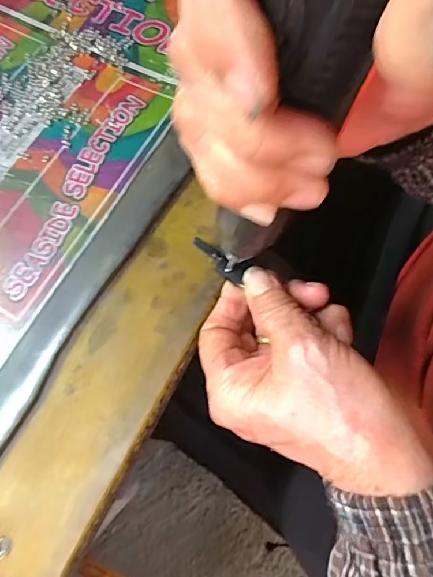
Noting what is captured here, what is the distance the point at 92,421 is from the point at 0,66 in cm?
24.8

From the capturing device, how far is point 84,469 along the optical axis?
225mm

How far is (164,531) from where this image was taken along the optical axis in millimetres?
802

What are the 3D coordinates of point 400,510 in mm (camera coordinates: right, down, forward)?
(65, 78, 176)

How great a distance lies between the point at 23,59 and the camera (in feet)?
0.984

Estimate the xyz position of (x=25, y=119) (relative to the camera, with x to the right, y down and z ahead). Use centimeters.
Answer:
(-12.7, -11.3, 28.6)

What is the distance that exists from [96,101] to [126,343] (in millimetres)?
162

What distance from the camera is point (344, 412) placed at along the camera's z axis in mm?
186

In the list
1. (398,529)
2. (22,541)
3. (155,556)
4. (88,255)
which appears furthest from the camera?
(155,556)

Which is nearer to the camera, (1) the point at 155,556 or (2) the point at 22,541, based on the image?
(2) the point at 22,541

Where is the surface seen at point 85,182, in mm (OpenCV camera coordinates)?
(-82, -67, 272)

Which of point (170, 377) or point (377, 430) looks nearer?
point (377, 430)

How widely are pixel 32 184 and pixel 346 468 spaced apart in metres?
0.227

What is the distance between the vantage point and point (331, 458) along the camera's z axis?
0.188 m

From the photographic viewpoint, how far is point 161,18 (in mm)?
312

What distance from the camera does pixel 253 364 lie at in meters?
0.215

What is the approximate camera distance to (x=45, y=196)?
26.8cm

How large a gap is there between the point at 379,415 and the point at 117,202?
0.175 m

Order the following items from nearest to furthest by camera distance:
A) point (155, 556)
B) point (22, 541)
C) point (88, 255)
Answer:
point (22, 541)
point (88, 255)
point (155, 556)

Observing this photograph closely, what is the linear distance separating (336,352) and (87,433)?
0.126 m

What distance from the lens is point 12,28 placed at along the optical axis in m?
0.310

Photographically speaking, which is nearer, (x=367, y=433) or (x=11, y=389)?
(x=367, y=433)

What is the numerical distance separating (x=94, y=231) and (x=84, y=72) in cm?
12.3
